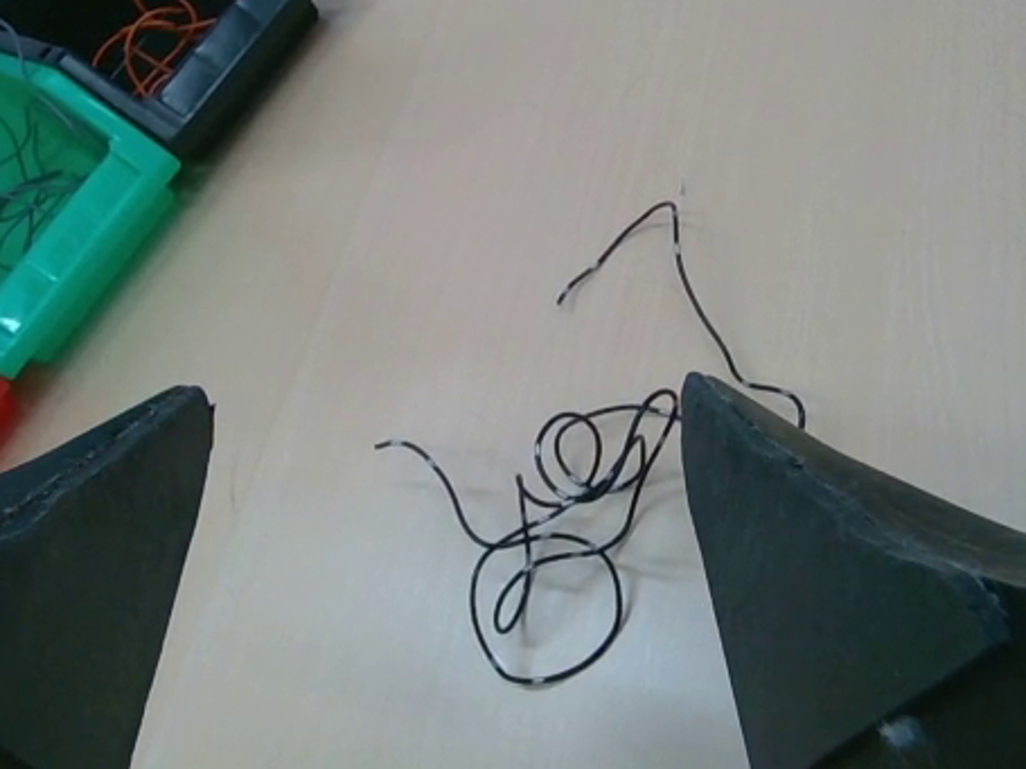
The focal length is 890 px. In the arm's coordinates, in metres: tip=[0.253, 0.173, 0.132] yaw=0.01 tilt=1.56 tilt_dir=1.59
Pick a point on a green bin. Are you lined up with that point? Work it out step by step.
Green bin: pixel (1, 197)
Spot straight below the gripper: (669, 610)
Offset right in the picture ≈ -0.330 m
Offset up in the picture ≈ 0.270 m
Picture right, in the arm's axes = (cos(yaw), sin(yaw)) = (cos(0.01), sin(0.01)) = (1.000, 0.010)
Picture up, in the arm's axes = (-sin(yaw), cos(yaw)) = (-0.010, 1.000)
Move = offset right × picture right + offset up × picture up = -0.330 × (1.000, 0.010) + 0.270 × (-0.010, 1.000) = (-0.333, 0.267) m
New position = tip + move = (0.253, 0.173) + (-0.333, 0.267) = (-0.080, 0.440) m
Distance to move = √((-0.333)² + 0.267²) = 0.427 m
Lined up (within 0.02 m)? 0.427 ≥ 0.02, so no
